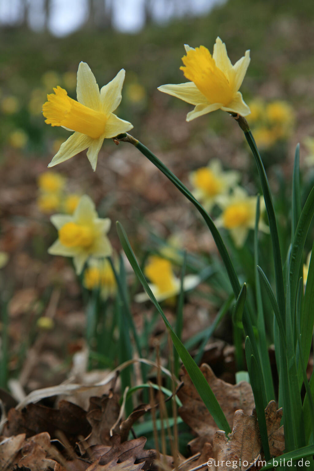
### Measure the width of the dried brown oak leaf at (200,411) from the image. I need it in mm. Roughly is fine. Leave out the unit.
46

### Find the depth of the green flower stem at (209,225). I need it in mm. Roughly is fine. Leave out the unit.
207

